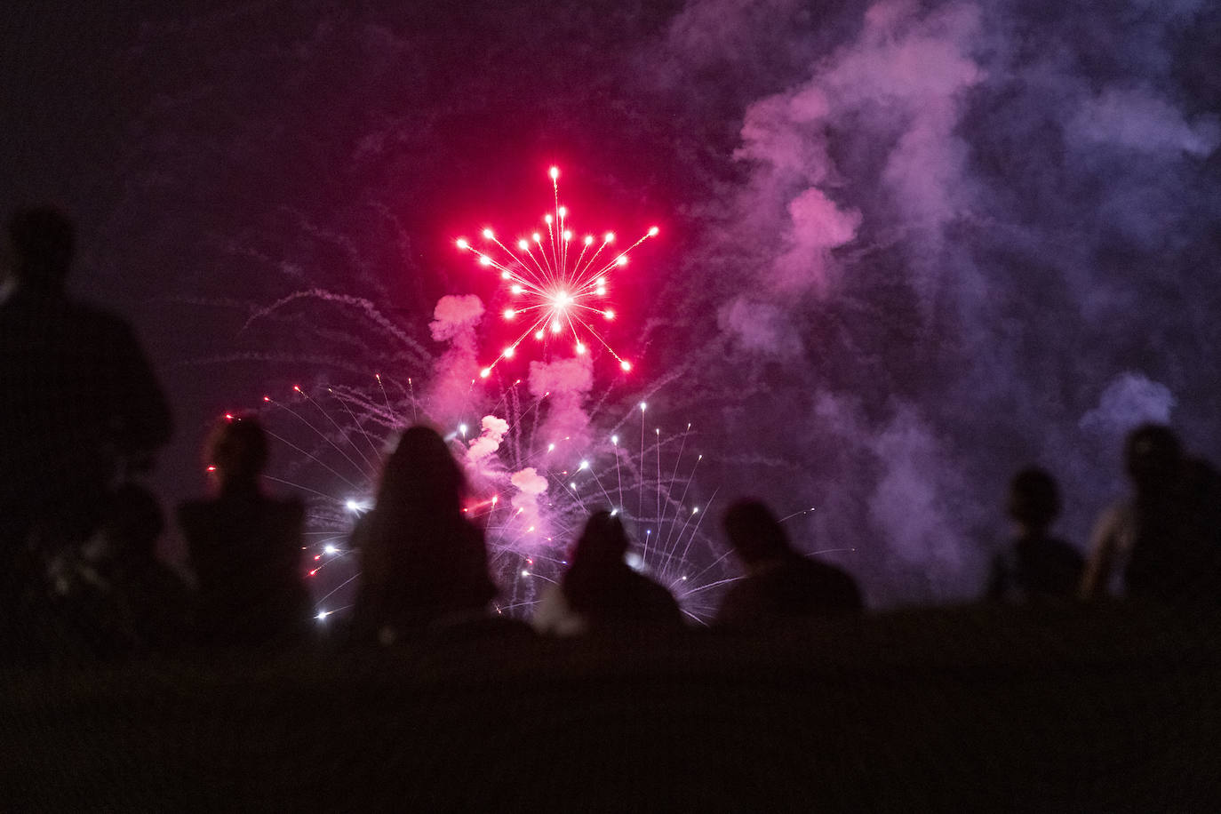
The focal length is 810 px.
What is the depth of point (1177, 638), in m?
2.504
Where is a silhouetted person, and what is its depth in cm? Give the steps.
Location: (247, 546)
Endpoints: (229, 421), (259, 641)
Size in pixels = sqrt((259 - 229)^2 + (641 - 421)^2) = 222 px
Real size ≈ 80.0 cm
Distance = focal length * real size / size in pixels = 810 * 80.0 / 222 = 291.9 cm
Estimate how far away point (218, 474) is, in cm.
295.3
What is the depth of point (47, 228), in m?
2.972
